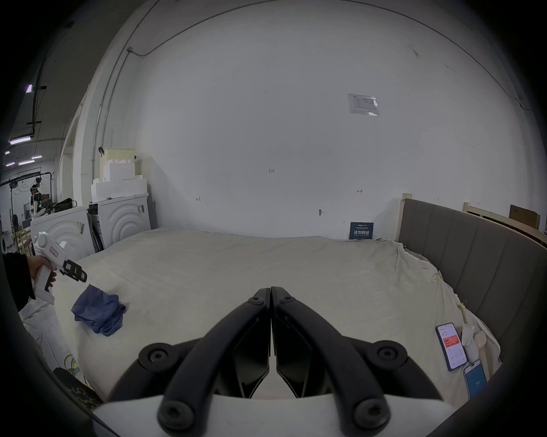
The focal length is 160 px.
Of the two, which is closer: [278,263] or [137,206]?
[278,263]

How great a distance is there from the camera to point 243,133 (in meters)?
1.071

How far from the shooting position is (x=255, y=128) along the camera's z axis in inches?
41.18

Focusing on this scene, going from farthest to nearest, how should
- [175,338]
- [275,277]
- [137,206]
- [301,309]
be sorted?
[137,206]
[275,277]
[175,338]
[301,309]

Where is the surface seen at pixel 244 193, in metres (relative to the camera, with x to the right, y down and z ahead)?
(-0.217, -0.191, 1.166)

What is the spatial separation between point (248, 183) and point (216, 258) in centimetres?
59.9

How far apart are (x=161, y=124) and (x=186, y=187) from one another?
785mm

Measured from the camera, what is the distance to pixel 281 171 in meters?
1.076

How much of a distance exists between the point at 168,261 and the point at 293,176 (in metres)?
0.918

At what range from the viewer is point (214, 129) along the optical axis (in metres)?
1.108

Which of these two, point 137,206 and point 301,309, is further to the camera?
point 137,206

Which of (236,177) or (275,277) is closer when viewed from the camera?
(275,277)

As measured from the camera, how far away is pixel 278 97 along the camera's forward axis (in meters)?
0.954

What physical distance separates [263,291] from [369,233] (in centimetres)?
115.5

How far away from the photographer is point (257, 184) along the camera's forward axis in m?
1.131

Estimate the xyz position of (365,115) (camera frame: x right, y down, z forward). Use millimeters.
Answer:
(631, -718, 854)

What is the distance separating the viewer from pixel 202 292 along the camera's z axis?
49.8 cm

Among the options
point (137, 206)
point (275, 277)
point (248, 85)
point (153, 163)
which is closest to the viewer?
point (275, 277)

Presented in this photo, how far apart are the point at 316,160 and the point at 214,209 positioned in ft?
2.811

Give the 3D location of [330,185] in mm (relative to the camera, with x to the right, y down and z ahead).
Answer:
(379, -227, 1025)

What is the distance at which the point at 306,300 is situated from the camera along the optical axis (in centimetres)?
47.6

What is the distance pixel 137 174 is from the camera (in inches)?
55.65

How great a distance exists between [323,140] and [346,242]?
68.6 cm
